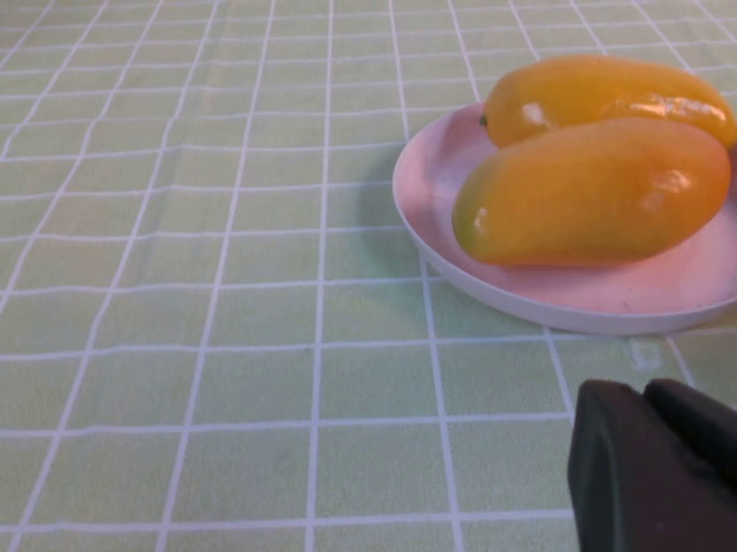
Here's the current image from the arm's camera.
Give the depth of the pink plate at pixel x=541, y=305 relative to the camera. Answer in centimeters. 27.2 centimetres
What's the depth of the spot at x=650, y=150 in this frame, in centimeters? 27.9 centimetres
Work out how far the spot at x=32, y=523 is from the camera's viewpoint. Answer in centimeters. 23.5 centimetres
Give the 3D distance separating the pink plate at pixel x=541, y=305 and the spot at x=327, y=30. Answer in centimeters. 33.7 centimetres
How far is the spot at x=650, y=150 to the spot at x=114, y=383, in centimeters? 23.3 centimetres
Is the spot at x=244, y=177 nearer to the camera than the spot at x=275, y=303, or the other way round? the spot at x=275, y=303
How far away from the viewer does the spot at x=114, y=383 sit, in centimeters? 27.9 centimetres
